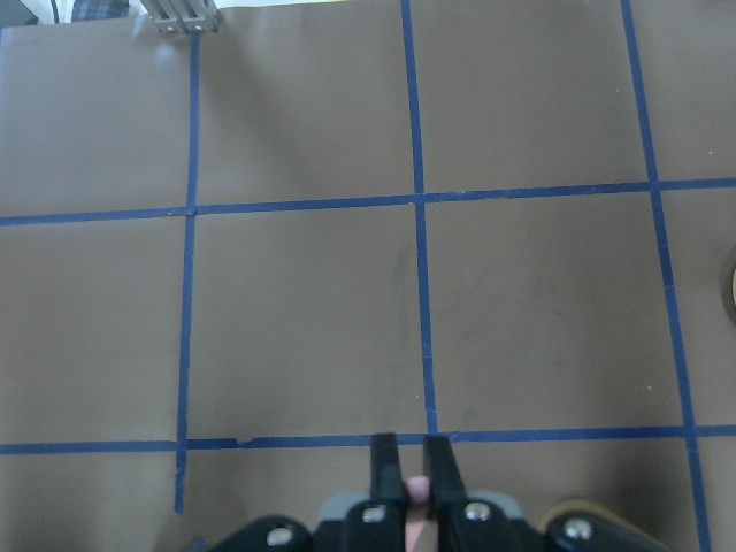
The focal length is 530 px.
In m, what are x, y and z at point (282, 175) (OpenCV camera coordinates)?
(-0.099, -0.104, 0.567)

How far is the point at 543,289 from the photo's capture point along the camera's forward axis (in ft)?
1.72

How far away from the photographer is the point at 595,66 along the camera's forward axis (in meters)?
0.56

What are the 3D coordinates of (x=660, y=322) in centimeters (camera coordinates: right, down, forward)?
(27.5, 4.8, 51.0)

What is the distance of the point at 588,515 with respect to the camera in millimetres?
107

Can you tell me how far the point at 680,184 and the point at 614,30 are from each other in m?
0.18

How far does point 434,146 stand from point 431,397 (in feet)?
0.84

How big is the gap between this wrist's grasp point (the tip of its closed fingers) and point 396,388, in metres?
0.36

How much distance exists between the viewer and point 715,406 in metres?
0.49

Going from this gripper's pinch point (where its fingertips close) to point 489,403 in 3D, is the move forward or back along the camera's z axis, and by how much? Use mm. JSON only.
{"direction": "forward", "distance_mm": 349}

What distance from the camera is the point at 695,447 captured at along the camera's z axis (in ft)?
1.60

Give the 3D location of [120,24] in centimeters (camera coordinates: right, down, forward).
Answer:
(-29.6, -28.8, 61.6)

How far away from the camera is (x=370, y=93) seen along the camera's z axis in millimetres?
576

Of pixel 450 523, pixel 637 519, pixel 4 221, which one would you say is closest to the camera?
pixel 450 523

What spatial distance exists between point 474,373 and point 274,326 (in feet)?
0.67

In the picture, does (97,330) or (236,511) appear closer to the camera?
(236,511)

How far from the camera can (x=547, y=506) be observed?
488mm

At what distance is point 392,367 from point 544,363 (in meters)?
0.15

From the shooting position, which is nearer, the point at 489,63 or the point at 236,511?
the point at 236,511

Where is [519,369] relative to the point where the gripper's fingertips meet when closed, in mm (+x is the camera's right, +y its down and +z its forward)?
(128, 34, 353)

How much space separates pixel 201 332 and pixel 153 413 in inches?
3.62

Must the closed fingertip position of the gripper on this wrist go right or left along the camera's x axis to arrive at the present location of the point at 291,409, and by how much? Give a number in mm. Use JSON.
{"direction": "left", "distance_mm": 92}

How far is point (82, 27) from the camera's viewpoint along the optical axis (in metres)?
0.62

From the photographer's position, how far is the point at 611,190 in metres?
0.54

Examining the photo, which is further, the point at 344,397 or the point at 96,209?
the point at 96,209

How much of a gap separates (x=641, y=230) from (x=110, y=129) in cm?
57.5

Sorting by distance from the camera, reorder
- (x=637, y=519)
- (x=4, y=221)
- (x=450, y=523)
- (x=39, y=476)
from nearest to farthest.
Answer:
1. (x=450, y=523)
2. (x=637, y=519)
3. (x=39, y=476)
4. (x=4, y=221)
